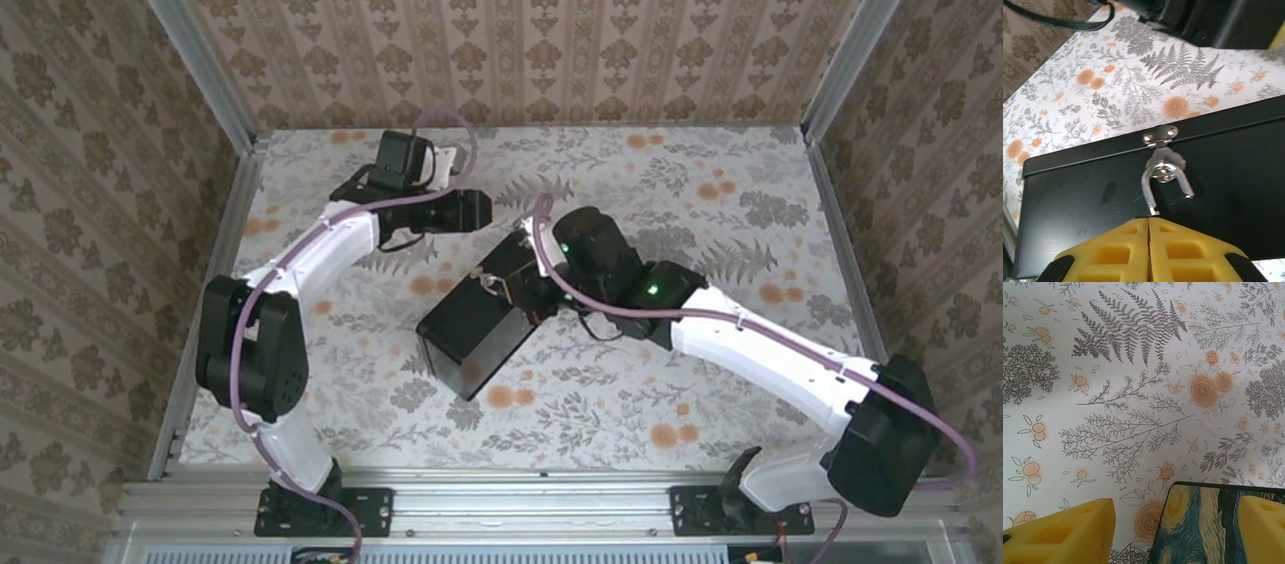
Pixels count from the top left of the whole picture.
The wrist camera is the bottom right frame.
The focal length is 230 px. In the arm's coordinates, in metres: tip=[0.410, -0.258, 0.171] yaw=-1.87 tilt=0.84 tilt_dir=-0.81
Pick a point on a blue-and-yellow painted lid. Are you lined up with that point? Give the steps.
Blue-and-yellow painted lid: at (1205, 523)
Where the gripper would land if it went straight down: (1102, 494)
Offset right in the picture ≈ 0.065 m
Offset up in the picture ≈ -0.021 m
Picture right, in the arm's axes = (cos(yaw), sin(yaw)) = (cos(-1.87), sin(-1.87)) = (-0.295, -0.956)
Picture up, in the arm's axes = (-sin(yaw), cos(yaw)) = (0.956, -0.295)
Move = offset right * picture right + offset up * picture up = 0.065 * (-0.295, -0.956) + (-0.021) * (0.956, -0.295) = (-0.039, -0.056) m
Goal = tip + move = (0.410, -0.258) + (-0.039, -0.056) = (0.371, -0.314) m
Length of the move = sqrt((-0.039)^2 + (-0.056)^2) = 0.068 m
Lined up (within 0.02 m)? 0.068 >= 0.02, so no
